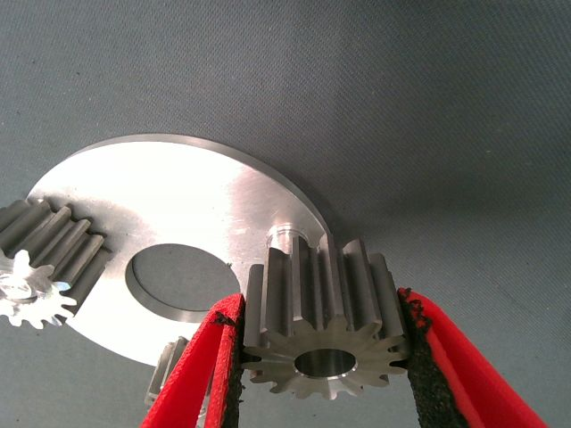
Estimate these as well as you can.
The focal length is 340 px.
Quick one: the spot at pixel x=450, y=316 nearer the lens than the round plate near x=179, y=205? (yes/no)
no
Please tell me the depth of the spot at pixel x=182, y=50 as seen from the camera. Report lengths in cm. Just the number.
10.2
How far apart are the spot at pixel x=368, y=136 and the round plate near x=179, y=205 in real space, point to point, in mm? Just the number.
71
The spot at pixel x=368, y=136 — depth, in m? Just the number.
0.116
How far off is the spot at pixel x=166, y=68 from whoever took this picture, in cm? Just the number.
10.4
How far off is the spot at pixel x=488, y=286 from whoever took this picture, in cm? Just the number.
15.7
